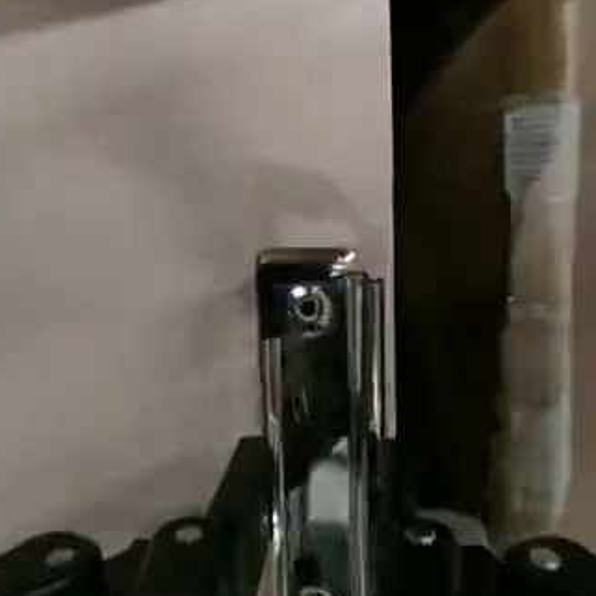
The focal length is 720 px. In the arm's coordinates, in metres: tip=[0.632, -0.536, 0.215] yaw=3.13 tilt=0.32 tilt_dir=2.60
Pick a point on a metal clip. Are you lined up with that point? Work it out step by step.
Metal clip: pixel (322, 374)
Going straight down, the gripper lands at: (327, 477)
Offset right in the picture ≈ 0.000 m
Offset up in the picture ≈ 0.025 m
Picture right, in the arm's axes = (cos(yaw), sin(yaw)) = (cos(3.13), sin(3.13)) = (-1.000, 0.012)
Picture up, in the arm's axes = (-sin(yaw), cos(yaw)) = (-0.012, -1.000)
Move = offset right · picture right + offset up · picture up = 0.000 · (-1.000, 0.012) + 0.025 · (-0.012, -1.000) = (0.000, -0.025) m
New position = tip + move = (0.632, -0.536) + (0.000, -0.025) = (0.632, -0.561) m
Distance to move = √(0.000² + (-0.025)²) = 0.025 m
Lined up (within 0.02 m)? 0.025 ≥ 0.02, so no
